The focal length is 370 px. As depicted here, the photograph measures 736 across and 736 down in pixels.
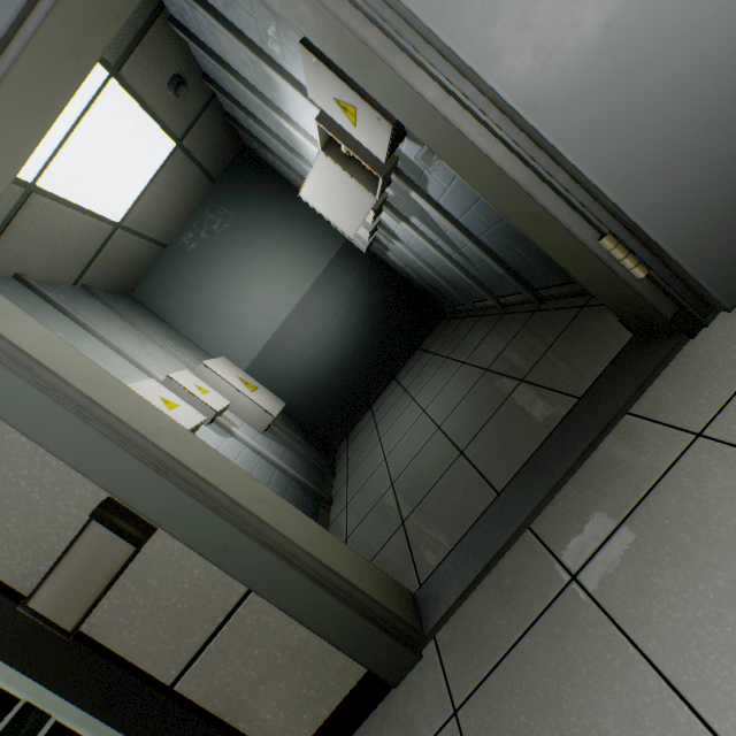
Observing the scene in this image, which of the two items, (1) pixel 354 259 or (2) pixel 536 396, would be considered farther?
(1) pixel 354 259

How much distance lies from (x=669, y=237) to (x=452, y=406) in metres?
1.63

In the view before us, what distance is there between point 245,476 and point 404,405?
2.39 metres

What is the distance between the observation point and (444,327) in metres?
4.43

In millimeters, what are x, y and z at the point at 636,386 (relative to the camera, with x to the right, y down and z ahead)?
(889, 63, 1218)

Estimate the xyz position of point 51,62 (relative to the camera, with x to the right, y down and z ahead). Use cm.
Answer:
(-94, -91, 109)

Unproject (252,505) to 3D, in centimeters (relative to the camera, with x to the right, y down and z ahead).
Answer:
(-38, 46, 122)

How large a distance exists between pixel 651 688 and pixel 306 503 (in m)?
2.73

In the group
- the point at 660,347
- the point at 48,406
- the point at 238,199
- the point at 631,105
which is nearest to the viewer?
the point at 631,105

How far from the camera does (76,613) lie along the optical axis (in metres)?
1.14

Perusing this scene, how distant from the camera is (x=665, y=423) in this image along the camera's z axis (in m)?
1.07

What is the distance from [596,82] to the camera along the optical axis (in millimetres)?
980

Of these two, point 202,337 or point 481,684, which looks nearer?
point 481,684

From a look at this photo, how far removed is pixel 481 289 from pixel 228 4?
7.74ft

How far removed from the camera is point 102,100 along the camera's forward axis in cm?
266

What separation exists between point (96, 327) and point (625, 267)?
3.73 metres

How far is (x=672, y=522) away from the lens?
34.6 inches

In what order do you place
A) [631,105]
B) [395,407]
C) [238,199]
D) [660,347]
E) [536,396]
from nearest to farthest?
1. [631,105]
2. [660,347]
3. [536,396]
4. [395,407]
5. [238,199]

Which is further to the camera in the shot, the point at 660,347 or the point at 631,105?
the point at 660,347

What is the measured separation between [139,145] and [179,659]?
12.4 ft

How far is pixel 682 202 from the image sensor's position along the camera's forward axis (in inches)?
40.8

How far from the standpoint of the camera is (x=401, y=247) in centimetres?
353

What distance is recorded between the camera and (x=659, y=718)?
2.22ft
